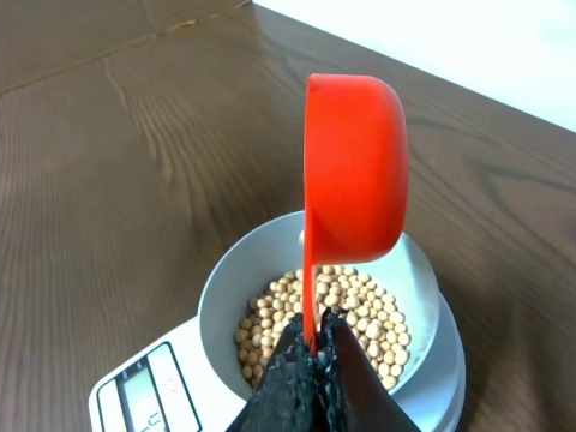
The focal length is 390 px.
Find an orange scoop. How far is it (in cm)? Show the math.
Location: (355, 142)
Edges: (304, 213), (404, 214)
Size in pixels = √((404 - 304)² + (214 - 213)²) = 100 px
Real size ≈ 2.7 cm
Depth = focal length × real size / size in pixels = 390 × 2.7 / 100 = 10.5 cm
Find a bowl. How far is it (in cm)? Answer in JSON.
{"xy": [265, 253], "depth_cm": 23.7}
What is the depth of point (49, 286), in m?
0.348
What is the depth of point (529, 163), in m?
0.355
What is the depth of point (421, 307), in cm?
18.7
